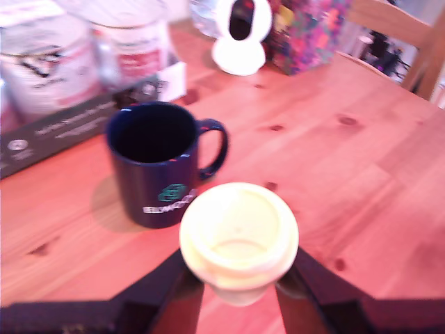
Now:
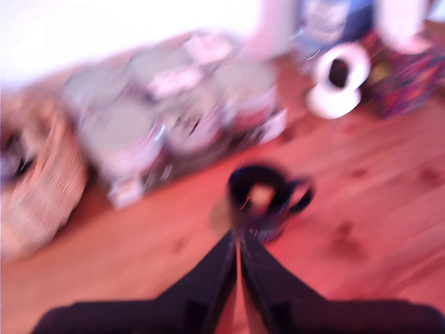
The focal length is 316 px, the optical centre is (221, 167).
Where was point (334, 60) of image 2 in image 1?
[233, 5]
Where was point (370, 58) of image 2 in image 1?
[271, 1]
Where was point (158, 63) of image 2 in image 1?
out of view
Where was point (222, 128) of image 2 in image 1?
[100, 80]
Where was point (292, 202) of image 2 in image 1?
[204, 165]
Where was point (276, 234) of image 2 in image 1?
[185, 200]
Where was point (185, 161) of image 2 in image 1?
[49, 125]
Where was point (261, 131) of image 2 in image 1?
[156, 86]
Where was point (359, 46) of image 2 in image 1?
out of view
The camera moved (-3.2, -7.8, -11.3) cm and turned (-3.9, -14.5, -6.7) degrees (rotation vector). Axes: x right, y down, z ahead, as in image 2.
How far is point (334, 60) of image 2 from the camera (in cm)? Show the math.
Match in image 1: (233, 5)
Lens distortion: small
Without the rotation = (233, 5) rotated by (3.9, 14.5, 6.7) degrees = (340, -25)
Parallax in y = -25 - 60 = -85 px
Pixels from centre = -25 - 167 = -192 px
Depth = (focal length * move down - pixels from centre * move ahead) / parallax = (316 * (-7.8) - (-192) * (-11.3)) / (-85) = (-2464.8 - 2169.6) / (-85) = -4634.4 / (-85) = 54.5 cm
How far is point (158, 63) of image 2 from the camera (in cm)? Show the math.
Match in image 1: out of view, so can't triangulate
Depth ≈ 50.8 cm
